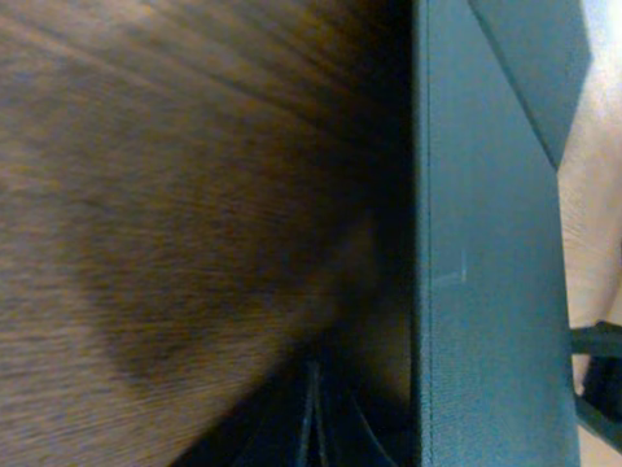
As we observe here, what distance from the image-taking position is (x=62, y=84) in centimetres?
7.6

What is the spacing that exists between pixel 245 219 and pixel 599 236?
1.635 ft

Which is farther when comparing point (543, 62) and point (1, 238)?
point (543, 62)

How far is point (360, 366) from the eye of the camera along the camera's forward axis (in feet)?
0.58

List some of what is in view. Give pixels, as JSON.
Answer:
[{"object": "box wall", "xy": [491, 260]}]

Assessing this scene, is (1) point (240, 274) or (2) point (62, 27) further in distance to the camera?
(1) point (240, 274)

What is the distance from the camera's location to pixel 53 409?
92 mm

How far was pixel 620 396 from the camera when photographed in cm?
22.8

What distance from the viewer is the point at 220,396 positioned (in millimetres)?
126

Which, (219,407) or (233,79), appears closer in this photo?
(233,79)

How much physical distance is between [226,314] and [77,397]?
0.04 m

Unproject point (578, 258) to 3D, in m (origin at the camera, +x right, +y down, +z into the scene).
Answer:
(0.277, 0.026, 0.428)

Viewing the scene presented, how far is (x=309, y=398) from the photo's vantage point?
0.245ft

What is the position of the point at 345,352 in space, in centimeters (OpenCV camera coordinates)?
(1.4, 4.7, 16.7)

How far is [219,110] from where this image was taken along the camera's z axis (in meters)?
0.10

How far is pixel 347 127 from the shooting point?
131 mm

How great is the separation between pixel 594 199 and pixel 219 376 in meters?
0.42

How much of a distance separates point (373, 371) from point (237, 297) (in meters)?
0.09
